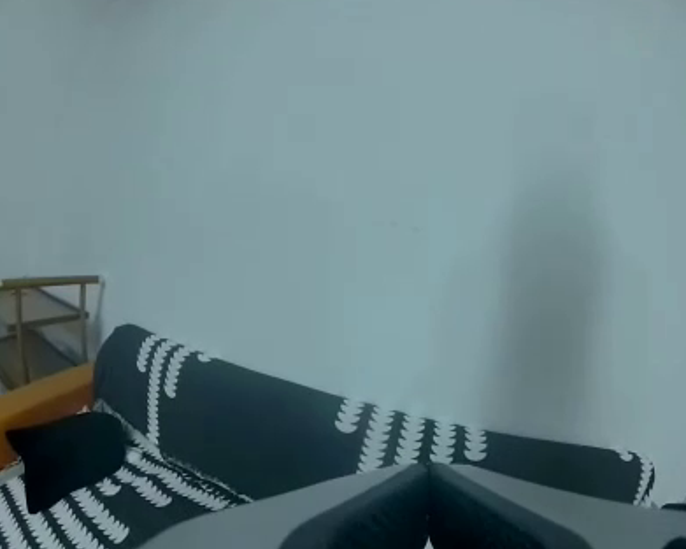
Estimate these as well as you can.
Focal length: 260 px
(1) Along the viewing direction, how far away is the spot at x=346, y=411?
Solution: 495 mm
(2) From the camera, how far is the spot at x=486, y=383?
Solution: 440 mm
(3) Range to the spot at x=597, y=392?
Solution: 350 mm
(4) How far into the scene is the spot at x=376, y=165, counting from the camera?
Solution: 527 mm
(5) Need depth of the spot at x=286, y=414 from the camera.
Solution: 519 mm
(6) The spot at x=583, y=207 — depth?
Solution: 382 mm
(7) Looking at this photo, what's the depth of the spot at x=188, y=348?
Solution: 681 mm
